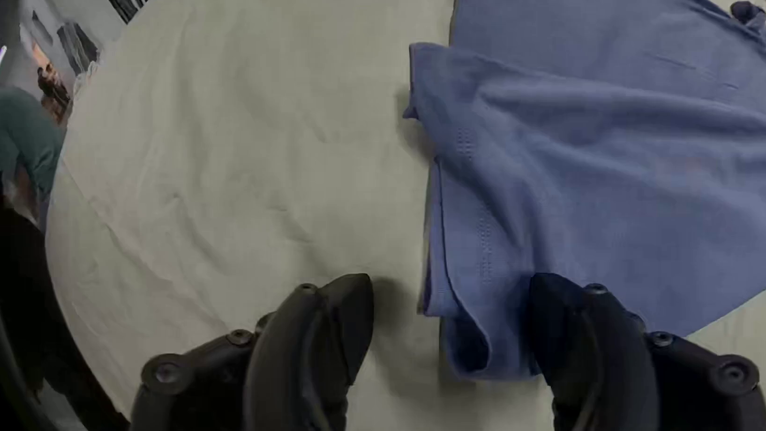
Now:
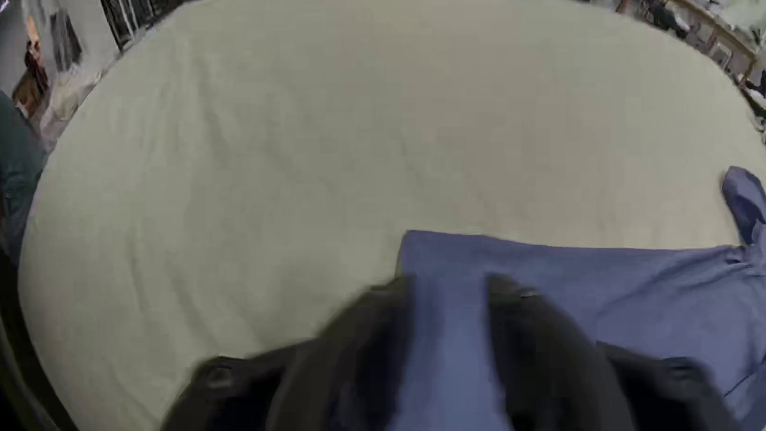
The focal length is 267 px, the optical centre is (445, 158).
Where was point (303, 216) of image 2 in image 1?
[357, 0]
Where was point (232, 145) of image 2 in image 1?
out of view
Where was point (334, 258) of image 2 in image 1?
[390, 18]
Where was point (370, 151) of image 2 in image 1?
out of view
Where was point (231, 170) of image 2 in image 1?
out of view
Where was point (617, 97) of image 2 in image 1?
out of view
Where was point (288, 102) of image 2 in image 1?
out of view
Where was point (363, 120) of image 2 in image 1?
out of view
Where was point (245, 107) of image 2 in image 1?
out of view
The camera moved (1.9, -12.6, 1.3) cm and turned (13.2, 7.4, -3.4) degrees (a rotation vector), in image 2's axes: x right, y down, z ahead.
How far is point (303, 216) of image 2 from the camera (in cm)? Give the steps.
In image 1: (357, 0)
Lens distortion: too large to triangulate
Depth ≈ 17.4 cm
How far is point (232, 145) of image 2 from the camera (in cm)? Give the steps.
In image 1: out of view, so can't triangulate
Depth ≈ 19.7 cm
